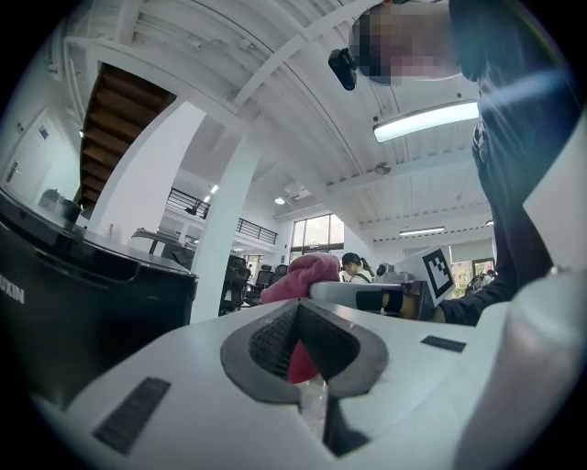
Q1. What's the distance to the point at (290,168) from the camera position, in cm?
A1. 185.1 cm

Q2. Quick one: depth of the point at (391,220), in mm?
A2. 3199 mm

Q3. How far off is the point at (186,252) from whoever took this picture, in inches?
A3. 42.7 in

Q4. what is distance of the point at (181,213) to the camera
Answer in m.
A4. 4.803 m

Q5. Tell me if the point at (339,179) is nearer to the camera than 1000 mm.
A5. No

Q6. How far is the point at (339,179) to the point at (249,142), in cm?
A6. 161.9 cm

